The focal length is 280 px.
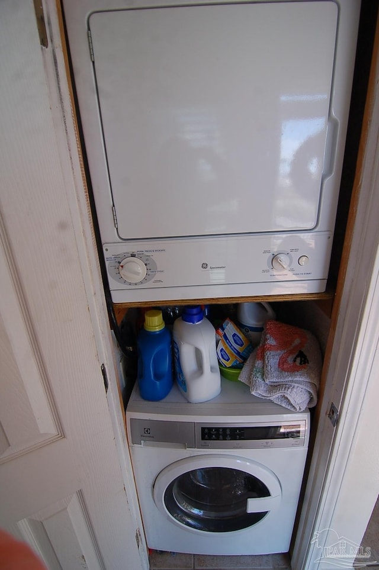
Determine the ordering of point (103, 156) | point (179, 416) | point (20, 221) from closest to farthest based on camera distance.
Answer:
1. point (20, 221)
2. point (103, 156)
3. point (179, 416)

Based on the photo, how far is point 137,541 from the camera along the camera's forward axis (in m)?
1.13

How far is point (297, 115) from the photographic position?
728mm

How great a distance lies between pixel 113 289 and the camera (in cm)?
91

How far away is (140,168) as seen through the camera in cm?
77

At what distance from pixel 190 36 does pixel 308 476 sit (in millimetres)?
1538

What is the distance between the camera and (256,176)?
777 mm

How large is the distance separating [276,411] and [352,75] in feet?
3.52

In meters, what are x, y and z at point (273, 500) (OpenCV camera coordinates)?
(0.34, 0.89, 1.14)

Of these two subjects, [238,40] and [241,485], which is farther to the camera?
[241,485]

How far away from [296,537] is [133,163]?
1698 mm

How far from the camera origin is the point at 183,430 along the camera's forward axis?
105 centimetres

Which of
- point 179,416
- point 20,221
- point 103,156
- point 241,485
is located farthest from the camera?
point 241,485

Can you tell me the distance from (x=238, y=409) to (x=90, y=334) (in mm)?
655

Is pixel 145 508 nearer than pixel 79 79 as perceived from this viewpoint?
No

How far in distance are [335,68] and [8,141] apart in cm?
79

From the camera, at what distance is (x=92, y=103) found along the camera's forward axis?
0.71m

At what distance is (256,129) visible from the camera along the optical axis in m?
0.74

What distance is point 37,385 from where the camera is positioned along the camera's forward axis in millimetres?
716

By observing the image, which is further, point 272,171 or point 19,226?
point 272,171

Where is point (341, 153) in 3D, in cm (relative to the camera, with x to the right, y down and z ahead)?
(42, -37, 77)

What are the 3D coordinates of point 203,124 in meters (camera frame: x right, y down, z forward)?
(0.04, -0.43, 0.73)

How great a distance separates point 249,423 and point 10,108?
1.15 meters
